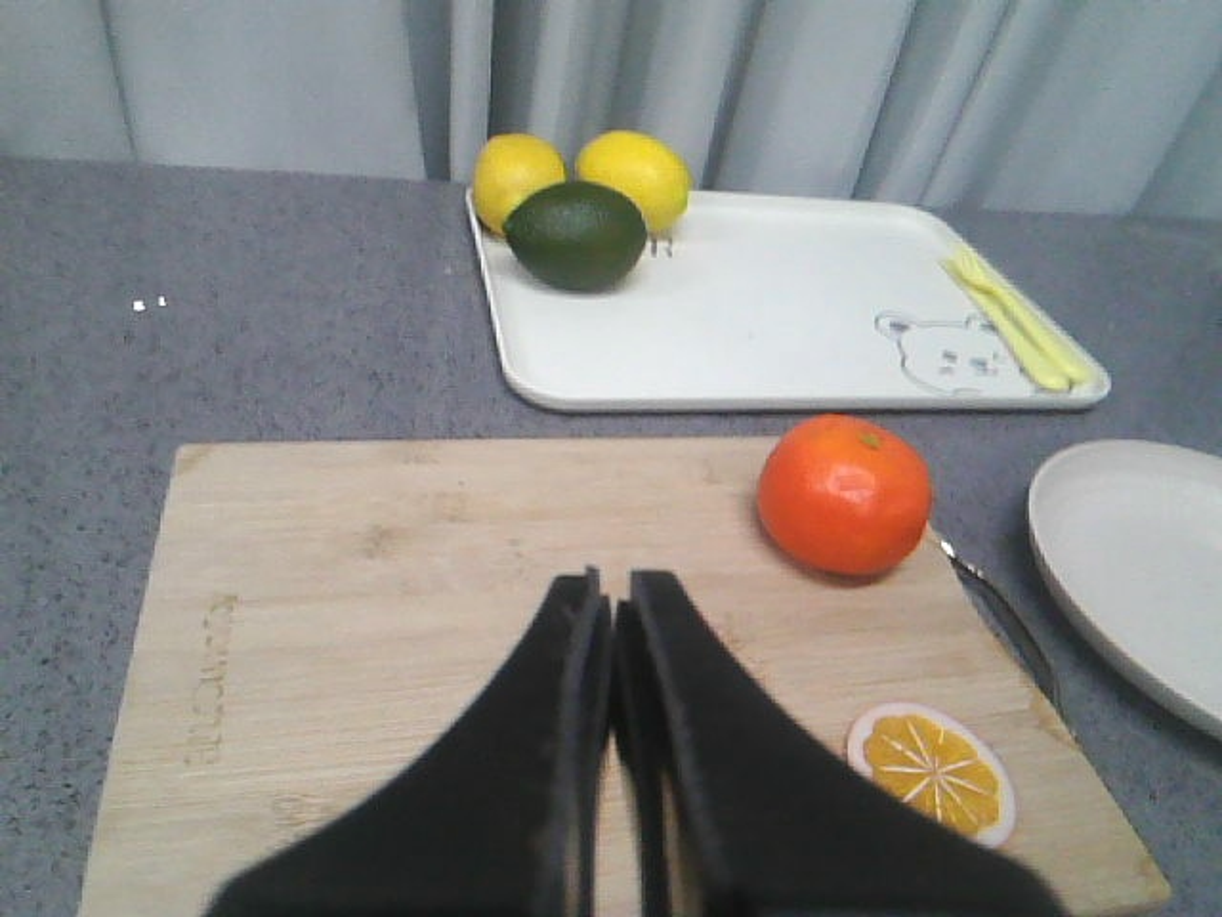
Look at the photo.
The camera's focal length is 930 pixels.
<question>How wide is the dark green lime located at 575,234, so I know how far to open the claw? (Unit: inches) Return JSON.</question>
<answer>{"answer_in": 2.8}</answer>
